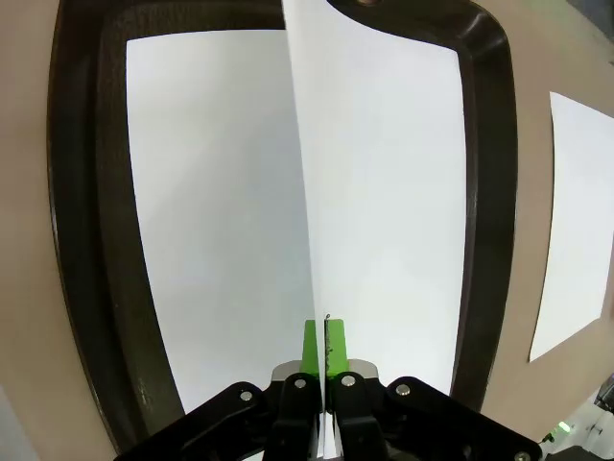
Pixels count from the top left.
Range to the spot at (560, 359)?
355 millimeters.
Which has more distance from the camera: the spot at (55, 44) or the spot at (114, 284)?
The spot at (114, 284).
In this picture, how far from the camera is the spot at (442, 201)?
229 millimeters.
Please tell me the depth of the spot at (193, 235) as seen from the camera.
178 millimeters.
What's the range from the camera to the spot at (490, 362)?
254 millimeters.
